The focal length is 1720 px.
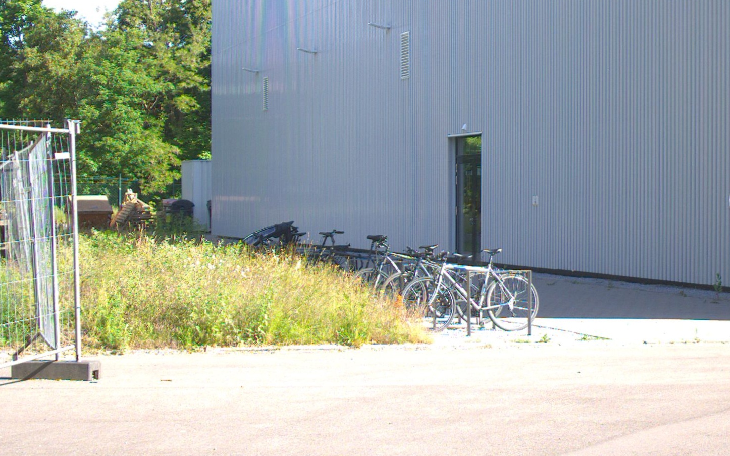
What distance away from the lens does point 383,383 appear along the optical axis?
13541mm

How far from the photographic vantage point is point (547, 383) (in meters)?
13.7

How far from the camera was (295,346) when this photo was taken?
1775cm

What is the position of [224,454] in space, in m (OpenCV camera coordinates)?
(-0.80, 1.29, 9.91)

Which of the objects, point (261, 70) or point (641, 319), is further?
point (261, 70)

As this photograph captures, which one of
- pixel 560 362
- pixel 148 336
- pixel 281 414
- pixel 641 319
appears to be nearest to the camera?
pixel 281 414

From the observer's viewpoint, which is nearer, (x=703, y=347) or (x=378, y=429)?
(x=378, y=429)

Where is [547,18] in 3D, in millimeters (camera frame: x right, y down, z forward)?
(3729, -4242, 35029)

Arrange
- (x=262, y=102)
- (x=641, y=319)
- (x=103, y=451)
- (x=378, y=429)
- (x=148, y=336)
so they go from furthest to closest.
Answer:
(x=262, y=102)
(x=641, y=319)
(x=148, y=336)
(x=378, y=429)
(x=103, y=451)

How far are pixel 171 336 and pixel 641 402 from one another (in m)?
6.49

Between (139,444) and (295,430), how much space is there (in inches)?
43.1

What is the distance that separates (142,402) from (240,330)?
5669 mm

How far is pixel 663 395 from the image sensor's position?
42.2ft

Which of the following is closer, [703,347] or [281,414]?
[281,414]

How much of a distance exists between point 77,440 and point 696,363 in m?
7.45

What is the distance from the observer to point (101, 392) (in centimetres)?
1280

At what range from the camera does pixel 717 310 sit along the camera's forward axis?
78.7 feet

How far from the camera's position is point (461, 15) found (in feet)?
132

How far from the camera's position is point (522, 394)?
12867mm

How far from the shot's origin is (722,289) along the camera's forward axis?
1102 inches

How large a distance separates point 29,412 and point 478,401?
318 centimetres

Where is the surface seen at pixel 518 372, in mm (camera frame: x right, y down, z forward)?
(1312, 1232, 14737)

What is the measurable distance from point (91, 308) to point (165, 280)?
3.74 feet
